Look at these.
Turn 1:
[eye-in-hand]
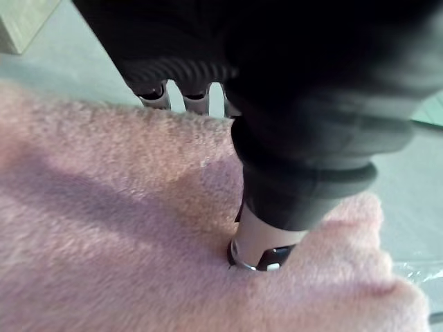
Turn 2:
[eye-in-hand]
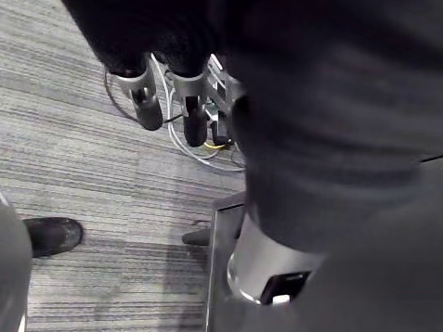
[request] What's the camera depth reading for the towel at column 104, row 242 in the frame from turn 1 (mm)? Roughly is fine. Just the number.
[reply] 124
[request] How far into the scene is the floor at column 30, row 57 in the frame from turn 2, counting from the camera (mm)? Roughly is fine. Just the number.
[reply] 606
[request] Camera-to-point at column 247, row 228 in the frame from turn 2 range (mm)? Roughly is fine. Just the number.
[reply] 108
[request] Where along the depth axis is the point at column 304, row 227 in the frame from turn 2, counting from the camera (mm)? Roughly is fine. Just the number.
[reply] 87
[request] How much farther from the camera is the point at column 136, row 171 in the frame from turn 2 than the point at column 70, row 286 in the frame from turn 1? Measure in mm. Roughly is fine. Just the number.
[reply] 514
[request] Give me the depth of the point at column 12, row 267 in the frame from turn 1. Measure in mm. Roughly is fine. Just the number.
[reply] 114
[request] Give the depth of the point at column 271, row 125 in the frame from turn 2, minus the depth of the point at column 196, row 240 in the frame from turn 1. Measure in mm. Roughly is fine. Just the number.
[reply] -61
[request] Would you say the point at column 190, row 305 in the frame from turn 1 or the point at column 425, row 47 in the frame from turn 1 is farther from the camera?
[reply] point at column 190, row 305 in the frame from turn 1
